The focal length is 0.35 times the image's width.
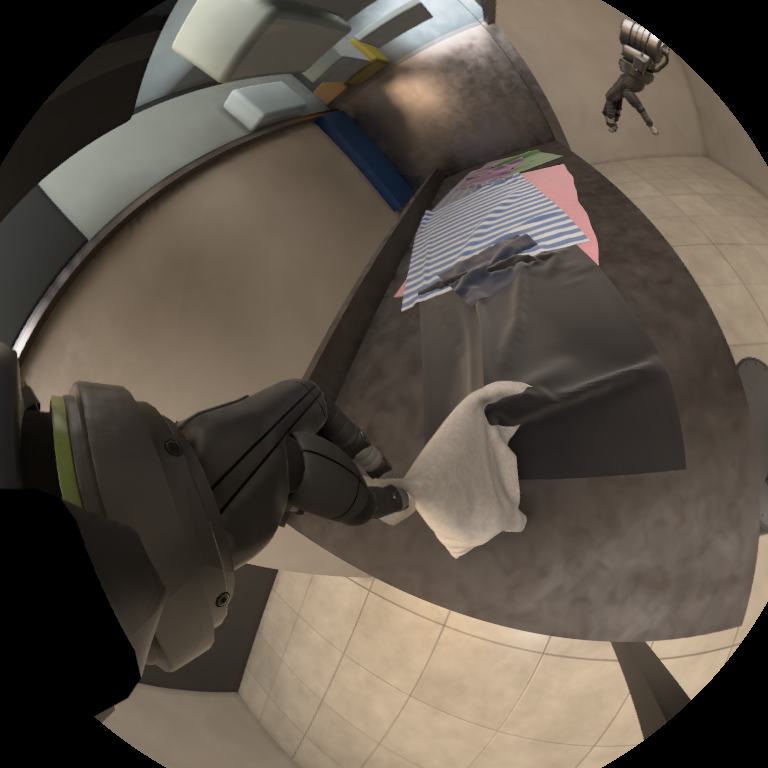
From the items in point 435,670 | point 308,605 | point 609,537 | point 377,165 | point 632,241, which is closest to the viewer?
point 609,537

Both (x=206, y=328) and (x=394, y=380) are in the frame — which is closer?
(x=394, y=380)

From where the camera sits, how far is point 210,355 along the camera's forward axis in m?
0.601

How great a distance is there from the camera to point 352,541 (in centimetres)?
33.5

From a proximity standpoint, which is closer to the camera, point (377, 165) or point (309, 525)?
point (309, 525)

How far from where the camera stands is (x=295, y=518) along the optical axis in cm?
43.0

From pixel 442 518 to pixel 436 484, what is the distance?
24 millimetres

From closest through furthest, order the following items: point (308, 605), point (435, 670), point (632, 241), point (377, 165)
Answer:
point (632, 241)
point (435, 670)
point (308, 605)
point (377, 165)

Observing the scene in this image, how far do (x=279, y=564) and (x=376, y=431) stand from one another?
2.122 feet

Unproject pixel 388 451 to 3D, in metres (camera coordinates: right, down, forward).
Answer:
(0.007, 0.102, 0.393)

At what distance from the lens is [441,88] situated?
70.4 cm

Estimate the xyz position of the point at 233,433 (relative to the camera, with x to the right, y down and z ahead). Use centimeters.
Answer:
(-3.7, 1.2, 5.7)

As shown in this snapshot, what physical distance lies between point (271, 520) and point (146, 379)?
68.5cm

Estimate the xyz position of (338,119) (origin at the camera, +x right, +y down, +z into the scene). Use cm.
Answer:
(-24.0, -139.4, 89.1)

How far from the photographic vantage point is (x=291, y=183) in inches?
30.92

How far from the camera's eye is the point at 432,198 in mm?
1012

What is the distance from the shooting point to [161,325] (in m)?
0.496

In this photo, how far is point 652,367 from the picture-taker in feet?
0.634

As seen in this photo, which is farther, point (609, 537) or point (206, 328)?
point (206, 328)

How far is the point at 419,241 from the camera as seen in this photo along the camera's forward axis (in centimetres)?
78.5

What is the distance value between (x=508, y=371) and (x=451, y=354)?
0.136 m

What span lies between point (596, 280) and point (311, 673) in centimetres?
181.9

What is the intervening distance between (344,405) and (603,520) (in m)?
0.469
